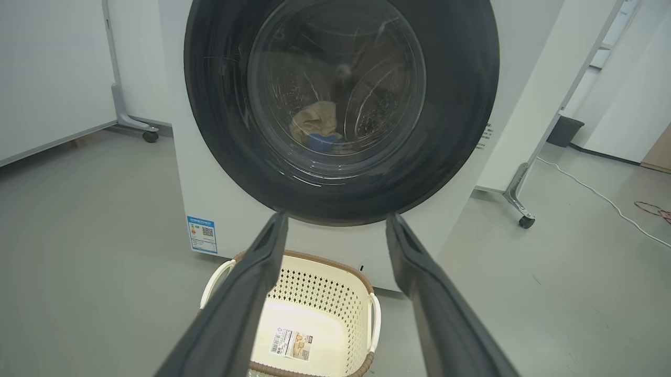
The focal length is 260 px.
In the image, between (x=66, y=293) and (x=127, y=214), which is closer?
(x=66, y=293)

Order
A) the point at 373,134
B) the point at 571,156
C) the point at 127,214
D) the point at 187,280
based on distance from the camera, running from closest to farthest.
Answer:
the point at 373,134 < the point at 187,280 < the point at 127,214 < the point at 571,156

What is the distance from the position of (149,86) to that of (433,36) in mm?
1147

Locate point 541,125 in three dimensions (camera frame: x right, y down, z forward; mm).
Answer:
(857, -244, 1050)

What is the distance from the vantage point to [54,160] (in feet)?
2.962

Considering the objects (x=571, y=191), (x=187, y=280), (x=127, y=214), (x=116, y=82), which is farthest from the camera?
(x=571, y=191)

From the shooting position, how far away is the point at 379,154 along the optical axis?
1.550 ft

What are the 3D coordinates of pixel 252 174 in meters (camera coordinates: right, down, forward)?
(-0.155, -0.018, 0.478)

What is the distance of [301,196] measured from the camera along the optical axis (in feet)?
1.593

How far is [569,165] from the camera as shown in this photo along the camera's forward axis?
2182mm

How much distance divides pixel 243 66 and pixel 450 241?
2.749ft

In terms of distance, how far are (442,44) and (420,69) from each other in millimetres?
47

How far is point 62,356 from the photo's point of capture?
412 millimetres

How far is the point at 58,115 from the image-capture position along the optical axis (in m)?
0.856

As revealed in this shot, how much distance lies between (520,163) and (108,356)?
147.8 cm

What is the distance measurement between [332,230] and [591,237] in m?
1.309

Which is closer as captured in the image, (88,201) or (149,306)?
(149,306)

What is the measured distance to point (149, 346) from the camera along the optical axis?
45.9 cm

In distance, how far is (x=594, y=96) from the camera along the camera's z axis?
296.5cm

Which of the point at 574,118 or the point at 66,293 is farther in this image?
the point at 574,118

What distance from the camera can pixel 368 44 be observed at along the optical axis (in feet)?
1.298

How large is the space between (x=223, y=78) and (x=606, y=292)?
128.0cm

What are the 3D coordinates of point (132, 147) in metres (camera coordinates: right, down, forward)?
(-0.880, -0.159, 1.081)
